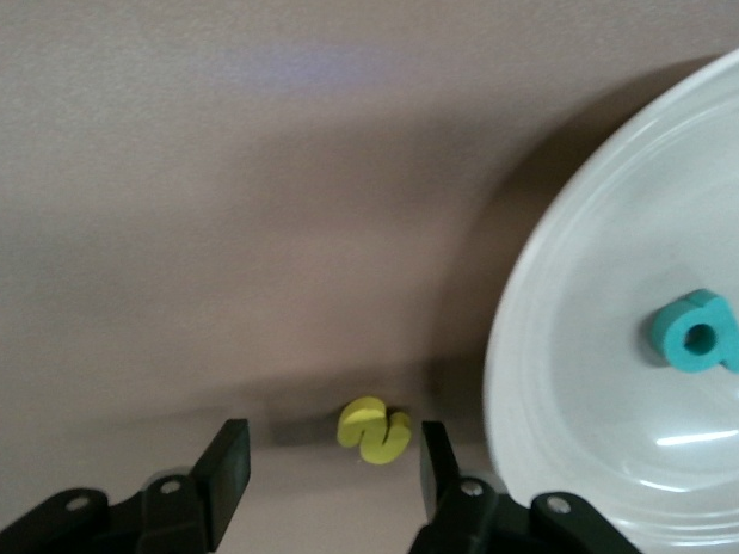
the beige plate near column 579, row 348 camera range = 0.16 m.
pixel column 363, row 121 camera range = 0.14 m.
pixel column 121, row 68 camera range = 0.13 m.
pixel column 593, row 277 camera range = 0.15 m.
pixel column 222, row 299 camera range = 0.15 m.
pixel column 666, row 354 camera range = 0.15 m.
